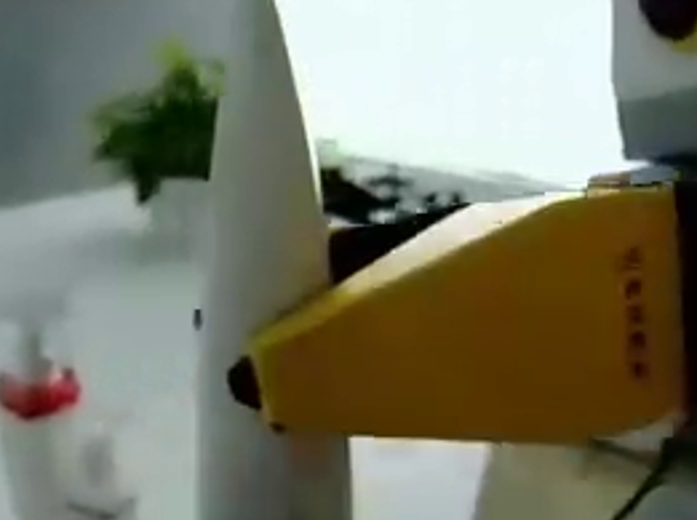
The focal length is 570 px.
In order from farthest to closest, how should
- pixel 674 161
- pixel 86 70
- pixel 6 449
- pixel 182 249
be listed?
pixel 86 70
pixel 182 249
pixel 6 449
pixel 674 161

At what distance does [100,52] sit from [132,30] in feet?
0.650

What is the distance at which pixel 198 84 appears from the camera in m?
0.976

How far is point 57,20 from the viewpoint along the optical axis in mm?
2445

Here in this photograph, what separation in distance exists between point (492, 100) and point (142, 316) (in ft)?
6.158

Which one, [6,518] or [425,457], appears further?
[425,457]

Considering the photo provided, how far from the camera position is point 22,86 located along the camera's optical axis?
2.534 m

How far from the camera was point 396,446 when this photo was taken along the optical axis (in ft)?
1.547

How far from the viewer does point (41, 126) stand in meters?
2.570

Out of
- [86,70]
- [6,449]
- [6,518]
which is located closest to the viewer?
[6,449]

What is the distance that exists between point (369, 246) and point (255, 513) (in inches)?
2.20

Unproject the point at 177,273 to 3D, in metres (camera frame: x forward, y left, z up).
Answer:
(0.863, 0.266, -0.017)

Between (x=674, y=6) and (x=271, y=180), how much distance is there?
12.1 cm

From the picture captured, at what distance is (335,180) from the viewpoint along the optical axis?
1.297 metres

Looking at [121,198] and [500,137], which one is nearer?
[121,198]

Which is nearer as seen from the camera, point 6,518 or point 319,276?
point 319,276

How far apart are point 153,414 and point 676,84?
0.455 m

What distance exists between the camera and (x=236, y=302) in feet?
0.229

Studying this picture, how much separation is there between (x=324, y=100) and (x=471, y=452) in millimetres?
2051

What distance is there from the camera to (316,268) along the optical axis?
2.82 inches

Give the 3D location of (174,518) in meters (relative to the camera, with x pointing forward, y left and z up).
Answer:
(0.335, 0.113, -0.171)

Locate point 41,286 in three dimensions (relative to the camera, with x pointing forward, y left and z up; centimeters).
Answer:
(72.1, 43.1, -2.5)

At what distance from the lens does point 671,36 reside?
4.85 inches
